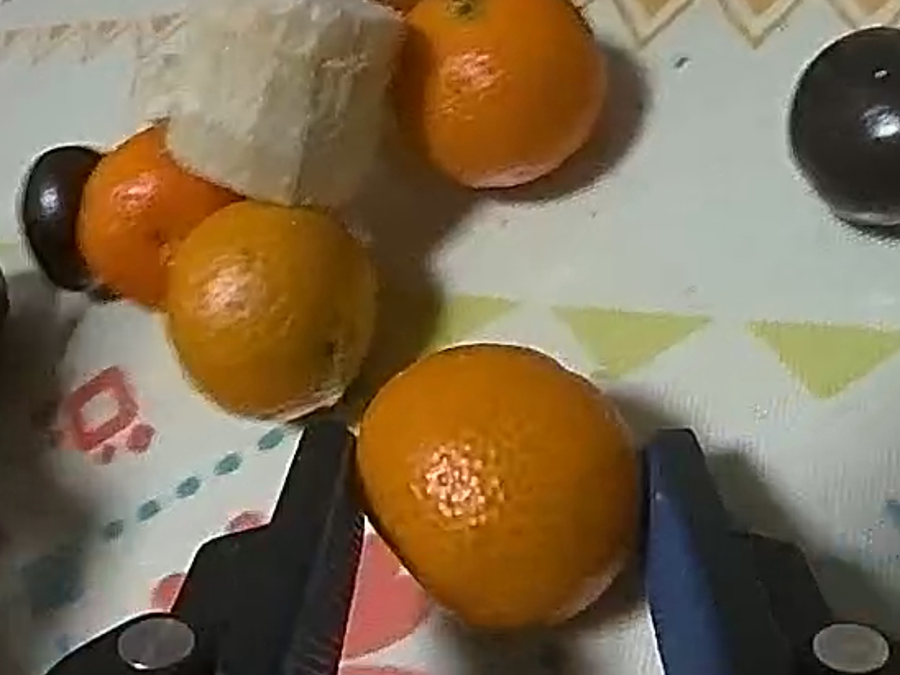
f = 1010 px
Which way the dark plum moves to reach the orange mandarin, left or right in the image: left.
In image terms, the vertical direction the dark plum must move to reach the orange mandarin is down.
